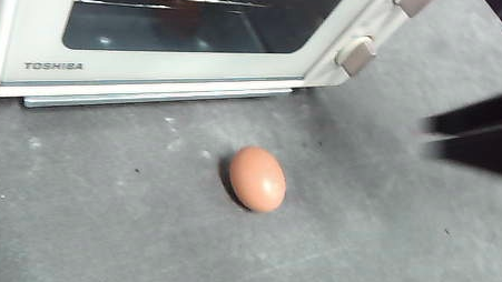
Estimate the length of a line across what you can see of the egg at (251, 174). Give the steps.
Real size ≈ 5.9 cm
Edges: (237, 150), (272, 210)
Size in pixels = √((272 - 237)² + (210 - 150)²) = 69 px
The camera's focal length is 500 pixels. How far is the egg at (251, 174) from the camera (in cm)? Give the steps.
Depth = focal length × real size / size in pixels = 500 × 5.9 / 69 = 42.8 cm
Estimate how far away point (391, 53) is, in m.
0.687
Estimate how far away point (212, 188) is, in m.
0.428
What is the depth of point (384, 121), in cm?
59.7
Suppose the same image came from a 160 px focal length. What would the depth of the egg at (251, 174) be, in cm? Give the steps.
Depth = focal length × real size / size in pixels = 160 × 5.9 / 69 = 13.7 cm
